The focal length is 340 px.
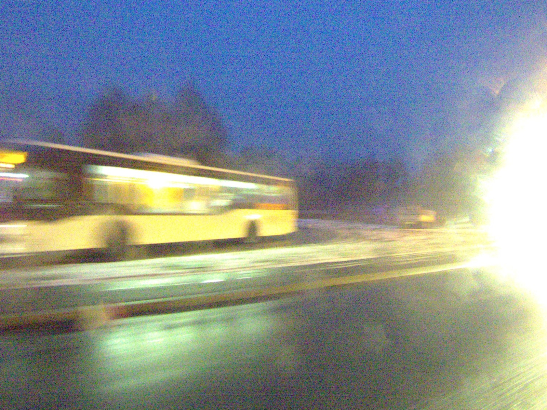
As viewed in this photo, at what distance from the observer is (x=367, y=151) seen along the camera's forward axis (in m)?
51.9

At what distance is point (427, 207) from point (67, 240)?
76.0 ft

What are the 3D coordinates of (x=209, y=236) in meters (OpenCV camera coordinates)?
(-2.41, 1.15, 12.60)

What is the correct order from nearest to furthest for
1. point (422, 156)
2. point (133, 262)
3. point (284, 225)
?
1. point (133, 262)
2. point (284, 225)
3. point (422, 156)

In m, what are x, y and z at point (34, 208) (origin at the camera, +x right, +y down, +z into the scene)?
(-5.87, 0.07, 8.07)

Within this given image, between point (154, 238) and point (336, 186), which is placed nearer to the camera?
point (154, 238)

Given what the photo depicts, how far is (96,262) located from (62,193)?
247 cm

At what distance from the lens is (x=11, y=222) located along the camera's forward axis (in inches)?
304

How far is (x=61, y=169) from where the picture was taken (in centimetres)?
867

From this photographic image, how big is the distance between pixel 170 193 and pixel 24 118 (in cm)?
451

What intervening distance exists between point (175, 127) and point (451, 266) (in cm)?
1611

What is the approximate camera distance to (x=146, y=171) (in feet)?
35.4

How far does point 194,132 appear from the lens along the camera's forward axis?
19663mm

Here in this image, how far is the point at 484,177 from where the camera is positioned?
123 feet

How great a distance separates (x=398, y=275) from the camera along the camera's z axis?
25.2 ft

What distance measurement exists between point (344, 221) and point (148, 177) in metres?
19.6

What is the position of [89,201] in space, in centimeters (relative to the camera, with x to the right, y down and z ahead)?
(-508, -10, 910)

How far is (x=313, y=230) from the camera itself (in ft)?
63.4

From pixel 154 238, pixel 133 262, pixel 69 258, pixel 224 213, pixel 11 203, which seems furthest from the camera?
pixel 224 213

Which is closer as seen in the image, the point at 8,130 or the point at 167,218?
the point at 8,130

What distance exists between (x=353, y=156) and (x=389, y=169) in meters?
5.75

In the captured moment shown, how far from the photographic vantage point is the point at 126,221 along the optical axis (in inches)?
394

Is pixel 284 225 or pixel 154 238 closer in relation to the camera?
pixel 154 238
